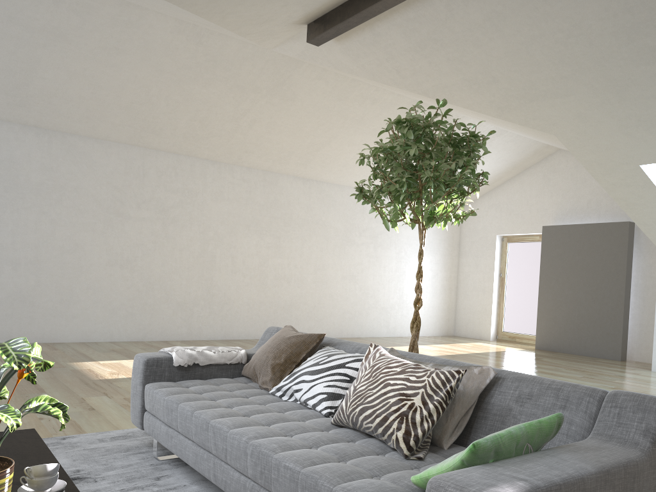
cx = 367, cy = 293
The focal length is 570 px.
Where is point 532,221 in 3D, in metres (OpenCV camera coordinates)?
(3.15, -1.36, 10.88)

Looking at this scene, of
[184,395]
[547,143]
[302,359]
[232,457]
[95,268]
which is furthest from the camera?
[547,143]

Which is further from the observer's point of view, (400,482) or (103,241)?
(103,241)

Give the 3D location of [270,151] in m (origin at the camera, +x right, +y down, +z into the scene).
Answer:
(-1.49, -2.19, 8.79)

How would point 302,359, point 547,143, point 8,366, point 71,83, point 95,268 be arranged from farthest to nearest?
point 547,143 > point 95,268 > point 71,83 > point 302,359 > point 8,366

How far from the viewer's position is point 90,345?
743 centimetres

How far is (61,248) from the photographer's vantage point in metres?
7.51

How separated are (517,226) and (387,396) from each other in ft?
31.6

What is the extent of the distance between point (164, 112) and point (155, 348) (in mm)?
3099

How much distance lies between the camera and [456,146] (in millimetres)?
3186

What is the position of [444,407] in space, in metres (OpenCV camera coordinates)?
(0.27, 0.40, 1.99)

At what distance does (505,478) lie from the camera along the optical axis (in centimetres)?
137

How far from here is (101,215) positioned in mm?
7796

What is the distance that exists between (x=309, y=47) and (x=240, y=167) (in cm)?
310

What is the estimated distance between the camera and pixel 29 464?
190 cm

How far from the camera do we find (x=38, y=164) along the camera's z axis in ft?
24.0

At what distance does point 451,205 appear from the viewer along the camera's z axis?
121 inches

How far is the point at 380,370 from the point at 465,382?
1.07 feet

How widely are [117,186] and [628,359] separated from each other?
8289mm

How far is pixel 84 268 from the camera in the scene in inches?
303

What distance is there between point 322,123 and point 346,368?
639 cm

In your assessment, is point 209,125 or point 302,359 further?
point 209,125

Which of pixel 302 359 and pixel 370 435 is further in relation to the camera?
pixel 302 359
